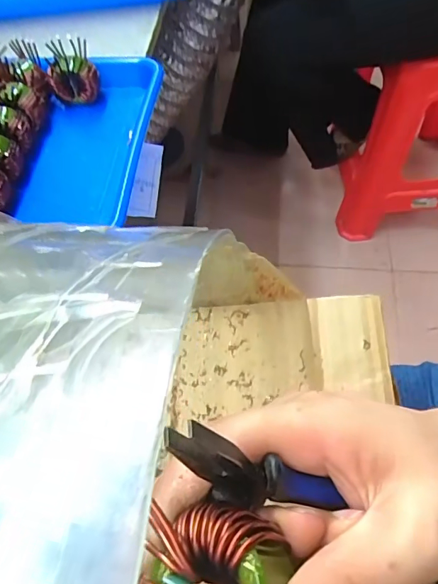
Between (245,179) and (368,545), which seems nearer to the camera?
(368,545)

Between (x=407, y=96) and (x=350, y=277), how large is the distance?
1.501ft

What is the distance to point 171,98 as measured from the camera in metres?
1.060

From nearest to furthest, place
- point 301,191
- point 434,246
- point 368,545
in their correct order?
1. point 368,545
2. point 434,246
3. point 301,191

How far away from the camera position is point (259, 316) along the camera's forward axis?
0.298m

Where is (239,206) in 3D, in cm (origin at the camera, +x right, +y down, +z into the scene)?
(6.8, -27.7, 144.8)

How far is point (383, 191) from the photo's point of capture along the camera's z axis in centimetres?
108.9

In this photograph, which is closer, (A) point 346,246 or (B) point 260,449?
(B) point 260,449

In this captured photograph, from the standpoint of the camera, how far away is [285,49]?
973 millimetres

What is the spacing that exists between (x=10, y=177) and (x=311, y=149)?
3.083ft

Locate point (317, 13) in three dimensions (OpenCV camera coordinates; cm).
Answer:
(20.5, -57.7, 92.5)

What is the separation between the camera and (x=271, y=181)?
1483mm

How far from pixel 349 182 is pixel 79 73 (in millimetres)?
885

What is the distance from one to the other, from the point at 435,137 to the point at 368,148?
1.269 feet

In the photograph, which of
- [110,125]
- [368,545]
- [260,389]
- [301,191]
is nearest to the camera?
[368,545]

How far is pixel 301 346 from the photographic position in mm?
285

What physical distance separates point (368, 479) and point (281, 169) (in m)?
1.402

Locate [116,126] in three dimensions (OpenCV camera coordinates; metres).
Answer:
(-0.108, -0.175, 0.472)

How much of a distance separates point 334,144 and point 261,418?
1.146 meters

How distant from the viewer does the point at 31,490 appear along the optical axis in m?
0.066

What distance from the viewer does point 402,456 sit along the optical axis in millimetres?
156

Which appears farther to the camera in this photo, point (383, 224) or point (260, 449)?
point (383, 224)

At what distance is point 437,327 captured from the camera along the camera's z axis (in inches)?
42.12
